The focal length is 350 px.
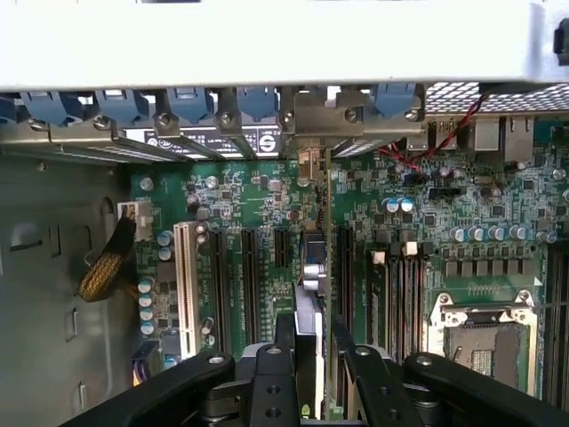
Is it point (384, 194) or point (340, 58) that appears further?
point (384, 194)

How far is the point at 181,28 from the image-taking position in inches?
2.77

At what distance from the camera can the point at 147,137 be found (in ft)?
0.411

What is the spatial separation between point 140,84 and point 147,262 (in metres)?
0.175

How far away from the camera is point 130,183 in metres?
0.228

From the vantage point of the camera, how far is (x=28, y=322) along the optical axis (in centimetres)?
14.0

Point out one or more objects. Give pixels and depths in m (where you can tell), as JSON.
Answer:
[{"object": "gpu", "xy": [325, 222]}, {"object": "CPU socket", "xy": [484, 334], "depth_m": 0.234}]

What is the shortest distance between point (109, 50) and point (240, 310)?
0.186m

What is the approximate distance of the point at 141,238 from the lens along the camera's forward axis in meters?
0.207

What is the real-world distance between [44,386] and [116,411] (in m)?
0.101

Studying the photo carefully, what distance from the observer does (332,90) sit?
0.368ft

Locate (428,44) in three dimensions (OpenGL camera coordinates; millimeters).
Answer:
(30, 36, -72)

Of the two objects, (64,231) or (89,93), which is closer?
(89,93)

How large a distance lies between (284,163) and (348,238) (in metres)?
0.063

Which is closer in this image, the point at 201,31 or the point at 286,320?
the point at 201,31

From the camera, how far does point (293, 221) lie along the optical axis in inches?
8.91

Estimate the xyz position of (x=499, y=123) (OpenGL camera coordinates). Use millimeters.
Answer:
(124, 54, -199)

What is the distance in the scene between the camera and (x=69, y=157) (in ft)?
0.490
